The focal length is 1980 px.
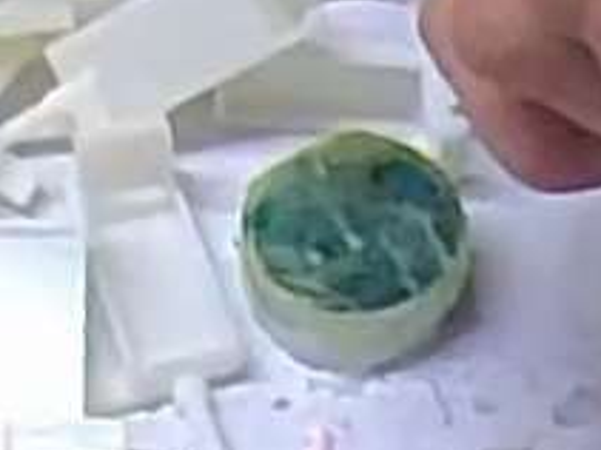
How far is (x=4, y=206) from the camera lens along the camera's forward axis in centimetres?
30.8

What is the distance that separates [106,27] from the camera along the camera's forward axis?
308 millimetres

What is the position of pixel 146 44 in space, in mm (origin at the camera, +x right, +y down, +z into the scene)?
(-24, -28, 306)

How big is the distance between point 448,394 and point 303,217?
0.111 feet

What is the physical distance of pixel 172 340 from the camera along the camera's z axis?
0.292 m

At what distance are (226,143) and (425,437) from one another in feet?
0.198

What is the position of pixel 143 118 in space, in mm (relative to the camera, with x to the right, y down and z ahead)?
(-24, -16, 303)

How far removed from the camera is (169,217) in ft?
1.008

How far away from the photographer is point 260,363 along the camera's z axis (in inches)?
11.58

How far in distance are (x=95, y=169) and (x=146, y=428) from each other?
4.2 cm

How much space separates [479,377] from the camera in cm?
29.6

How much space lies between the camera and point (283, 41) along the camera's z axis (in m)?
0.304

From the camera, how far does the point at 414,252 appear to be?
11.37 inches

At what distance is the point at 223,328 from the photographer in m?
0.294

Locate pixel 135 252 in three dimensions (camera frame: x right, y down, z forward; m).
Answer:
(-0.025, 0.004, 0.303)

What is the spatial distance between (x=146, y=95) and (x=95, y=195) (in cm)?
1.7

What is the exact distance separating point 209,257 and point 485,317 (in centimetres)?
4.3
